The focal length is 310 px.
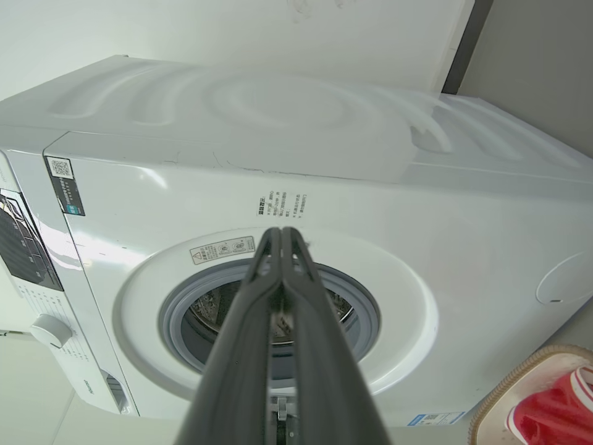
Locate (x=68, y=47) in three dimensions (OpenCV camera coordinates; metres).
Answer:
(-0.568, -0.436, 0.708)

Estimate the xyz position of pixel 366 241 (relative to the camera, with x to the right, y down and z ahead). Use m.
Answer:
(0.079, 0.021, 0.350)

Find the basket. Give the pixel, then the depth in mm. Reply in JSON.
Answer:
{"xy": [530, 364], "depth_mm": 410}

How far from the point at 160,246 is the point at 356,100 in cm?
44.2

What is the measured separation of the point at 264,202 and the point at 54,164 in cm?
20.3

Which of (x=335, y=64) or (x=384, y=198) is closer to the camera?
(x=384, y=198)

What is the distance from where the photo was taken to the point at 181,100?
430 millimetres

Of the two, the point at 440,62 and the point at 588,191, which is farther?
the point at 440,62

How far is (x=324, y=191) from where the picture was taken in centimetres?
30.8

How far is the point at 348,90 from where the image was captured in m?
0.646

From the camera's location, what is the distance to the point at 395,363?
1.830 feet

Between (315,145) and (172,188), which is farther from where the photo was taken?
(315,145)

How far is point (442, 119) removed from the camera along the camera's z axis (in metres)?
0.552

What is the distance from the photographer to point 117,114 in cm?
35.5

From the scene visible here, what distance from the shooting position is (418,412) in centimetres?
65.9

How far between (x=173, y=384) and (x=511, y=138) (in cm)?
73.4

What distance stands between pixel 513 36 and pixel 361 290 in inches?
26.31

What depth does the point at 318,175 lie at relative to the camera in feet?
0.993
